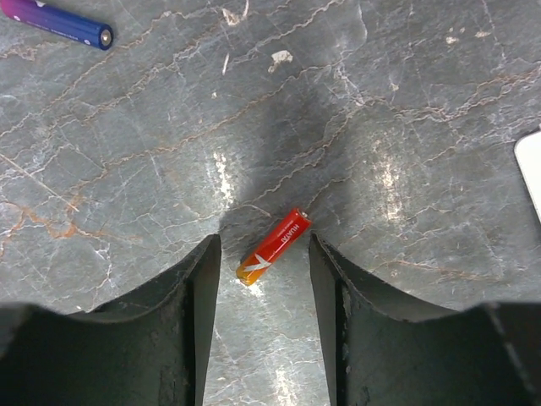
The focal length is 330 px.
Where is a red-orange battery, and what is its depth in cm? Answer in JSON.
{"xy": [296, 223], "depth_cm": 14.6}
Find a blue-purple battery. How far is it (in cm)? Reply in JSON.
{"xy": [93, 33], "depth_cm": 13.0}
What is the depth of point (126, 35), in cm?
13.8
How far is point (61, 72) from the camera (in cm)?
14.5
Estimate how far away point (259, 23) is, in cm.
13.0
